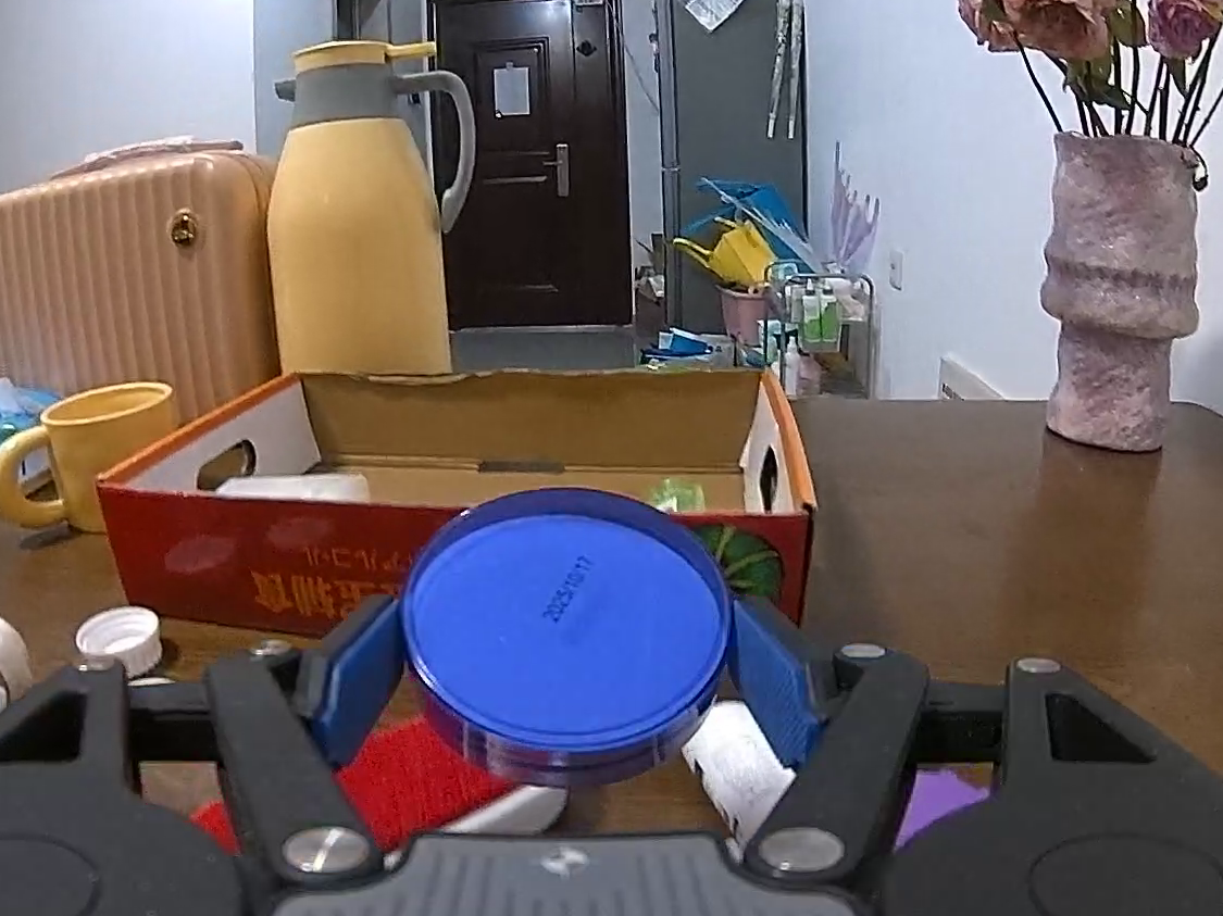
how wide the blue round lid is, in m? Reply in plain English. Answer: About 0.057 m, judging by the image.
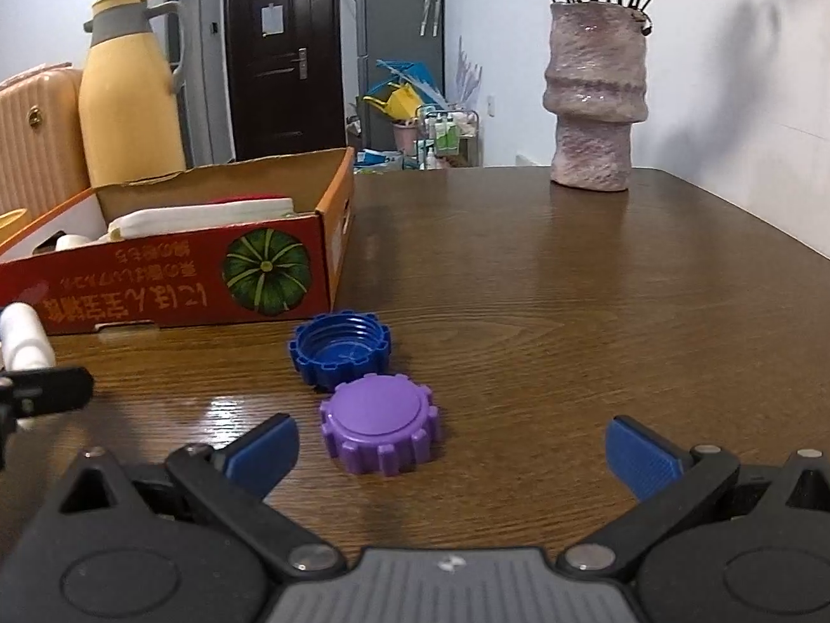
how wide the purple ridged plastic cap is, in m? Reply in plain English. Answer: About 0.050 m, judging by the image.
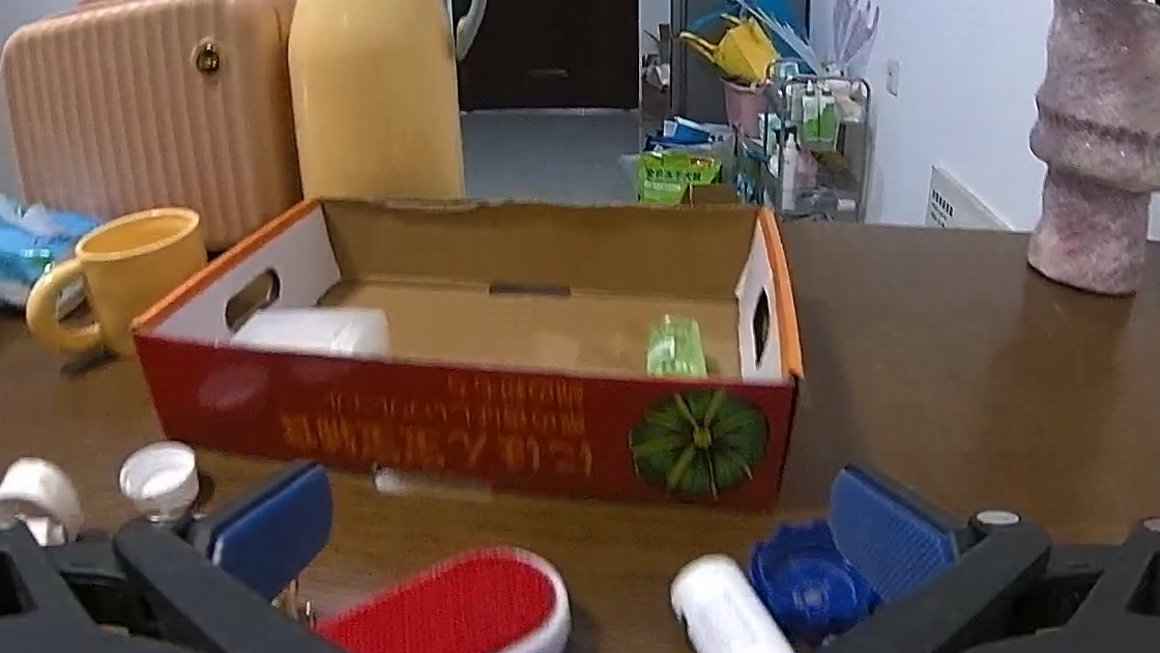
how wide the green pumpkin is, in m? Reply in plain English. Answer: About 0.057 m, judging by the image.
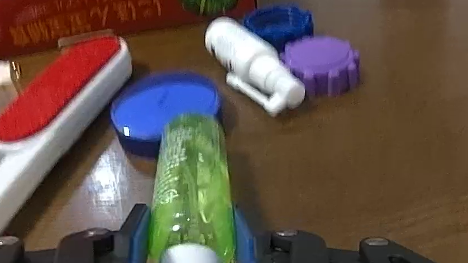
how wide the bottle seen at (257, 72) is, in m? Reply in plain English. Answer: About 0.035 m, judging by the image.
